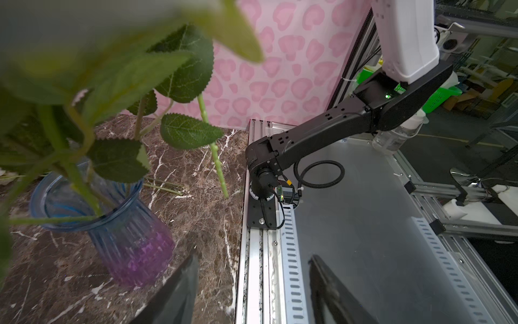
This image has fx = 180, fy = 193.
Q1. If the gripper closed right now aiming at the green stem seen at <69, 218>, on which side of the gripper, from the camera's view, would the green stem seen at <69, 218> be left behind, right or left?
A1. left

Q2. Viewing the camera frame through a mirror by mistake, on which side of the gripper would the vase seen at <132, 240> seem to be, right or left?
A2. right

